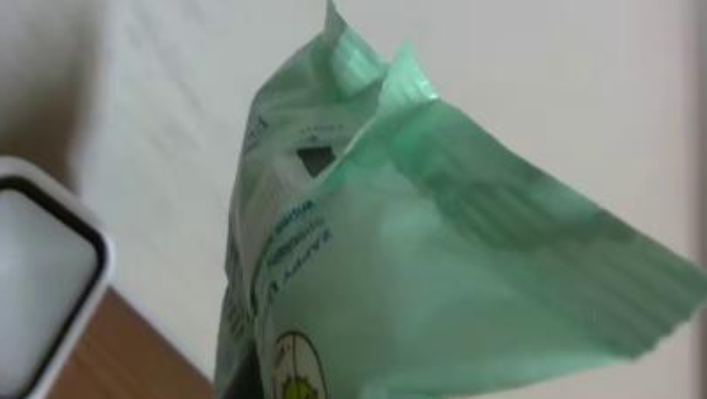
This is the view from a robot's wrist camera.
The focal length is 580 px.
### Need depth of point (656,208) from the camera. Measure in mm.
314 mm

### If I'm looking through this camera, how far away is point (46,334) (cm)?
24.7 cm

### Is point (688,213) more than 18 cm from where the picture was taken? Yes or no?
Yes

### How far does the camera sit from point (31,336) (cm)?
24.1 cm

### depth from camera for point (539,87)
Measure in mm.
261 mm

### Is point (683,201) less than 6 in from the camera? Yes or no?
No

